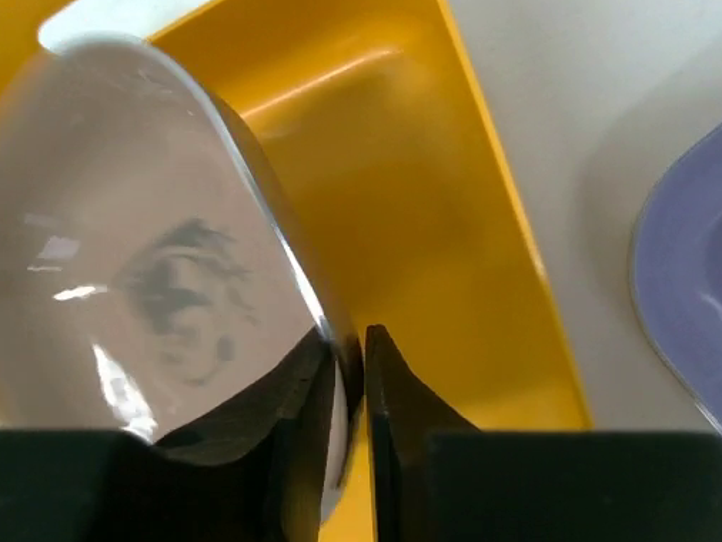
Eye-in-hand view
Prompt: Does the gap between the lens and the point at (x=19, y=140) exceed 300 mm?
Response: Nope.

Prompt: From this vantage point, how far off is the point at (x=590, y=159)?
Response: 210 mm.

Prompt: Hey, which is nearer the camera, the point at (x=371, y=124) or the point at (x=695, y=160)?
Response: The point at (x=695, y=160).

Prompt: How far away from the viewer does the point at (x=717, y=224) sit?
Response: 188 mm.

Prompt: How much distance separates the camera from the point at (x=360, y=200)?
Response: 243 mm.

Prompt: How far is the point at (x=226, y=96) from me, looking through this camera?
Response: 251 mm.

